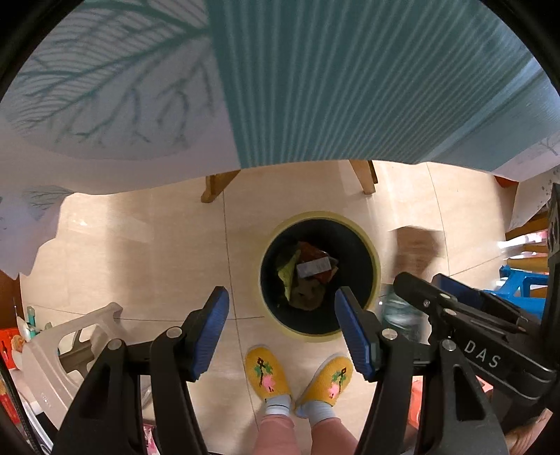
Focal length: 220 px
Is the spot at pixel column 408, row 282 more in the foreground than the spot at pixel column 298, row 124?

No.

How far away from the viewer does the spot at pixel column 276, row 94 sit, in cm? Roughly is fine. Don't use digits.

Six centimetres.

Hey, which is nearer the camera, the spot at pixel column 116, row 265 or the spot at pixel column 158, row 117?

The spot at pixel column 158, row 117.

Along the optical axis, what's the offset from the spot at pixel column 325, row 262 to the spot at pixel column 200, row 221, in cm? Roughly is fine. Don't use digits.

Ten centimetres.

